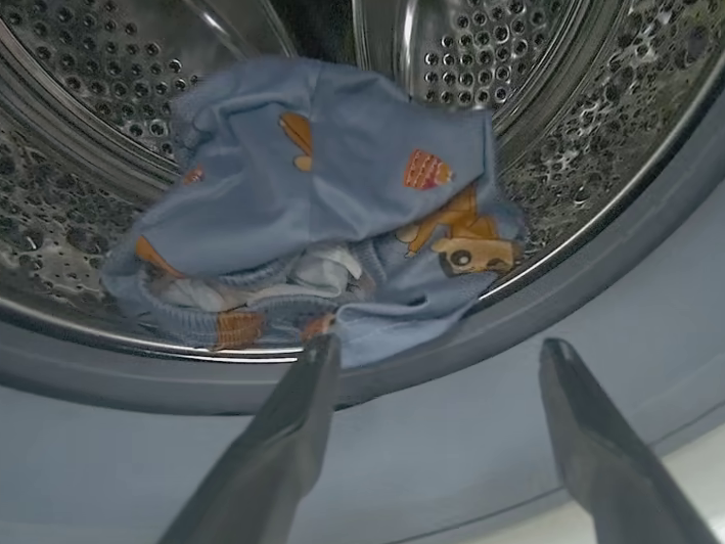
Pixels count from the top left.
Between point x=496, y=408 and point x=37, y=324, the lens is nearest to point x=496, y=408.
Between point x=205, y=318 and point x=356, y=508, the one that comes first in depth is point x=356, y=508.
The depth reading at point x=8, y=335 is 21.4 cm.
